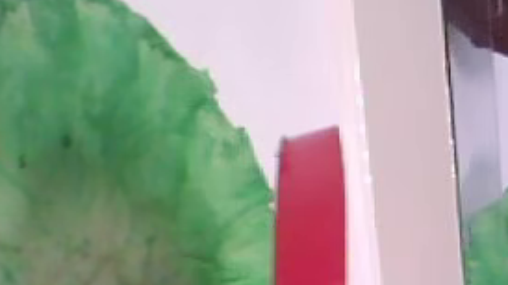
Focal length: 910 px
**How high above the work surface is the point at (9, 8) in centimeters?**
2.3 cm

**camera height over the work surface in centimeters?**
15.6 cm

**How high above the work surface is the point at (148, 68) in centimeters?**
2.2 cm

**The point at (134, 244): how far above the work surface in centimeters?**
2.2 cm

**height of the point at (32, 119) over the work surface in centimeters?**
2.1 cm

